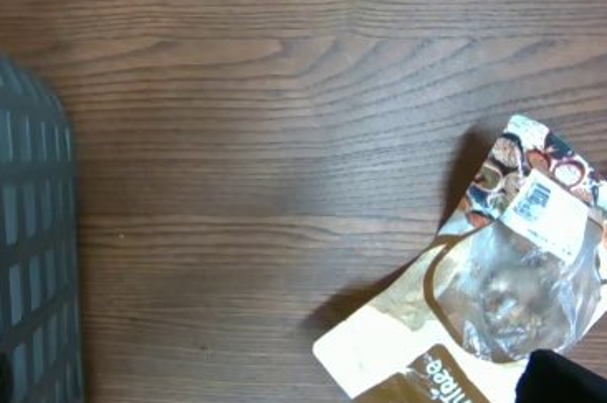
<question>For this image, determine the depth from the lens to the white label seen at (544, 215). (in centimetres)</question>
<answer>The white label seen at (544, 215) sits about 32.0 centimetres away.</answer>
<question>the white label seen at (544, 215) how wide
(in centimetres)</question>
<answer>Roughly 4.9 centimetres.</answer>
